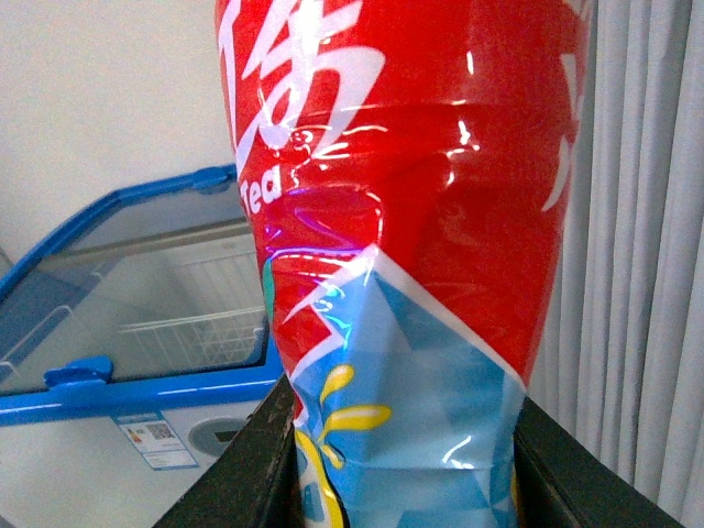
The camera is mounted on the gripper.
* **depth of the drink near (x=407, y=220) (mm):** 60
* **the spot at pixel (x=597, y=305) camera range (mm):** 469
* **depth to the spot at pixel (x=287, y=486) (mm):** 71
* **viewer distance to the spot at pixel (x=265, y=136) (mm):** 68
